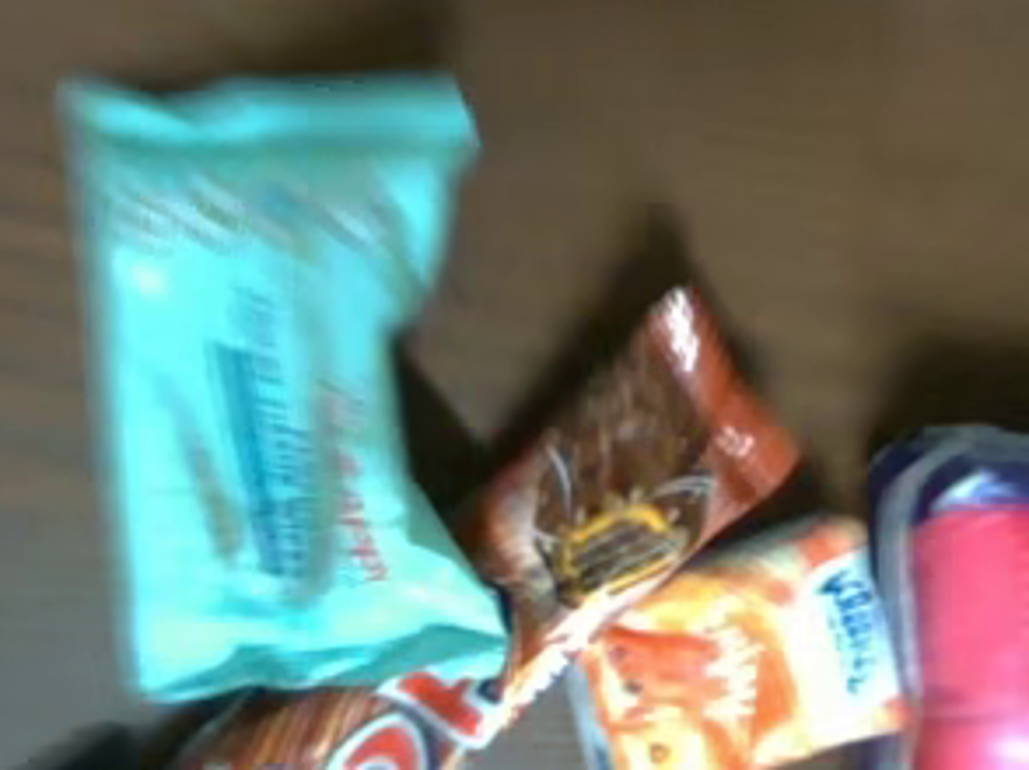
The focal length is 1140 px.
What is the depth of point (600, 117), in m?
0.271
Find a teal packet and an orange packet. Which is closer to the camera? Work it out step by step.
Teal packet: at (264, 187), depth ≈ 21.9 cm
Orange packet: at (740, 670), depth ≈ 25.6 cm
Depths: 21.9 < 25.6
Answer: teal packet
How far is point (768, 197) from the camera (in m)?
0.283
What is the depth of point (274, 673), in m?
0.241
